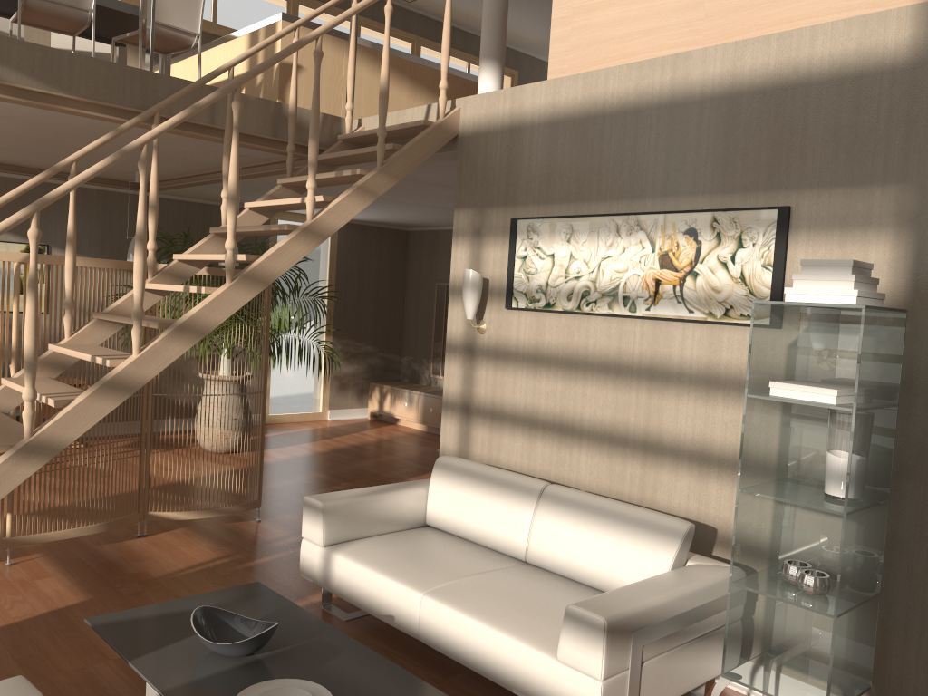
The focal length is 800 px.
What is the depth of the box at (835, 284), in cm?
263.6
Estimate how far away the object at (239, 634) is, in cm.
272.5
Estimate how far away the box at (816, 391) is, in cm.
266.3
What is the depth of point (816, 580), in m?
2.627
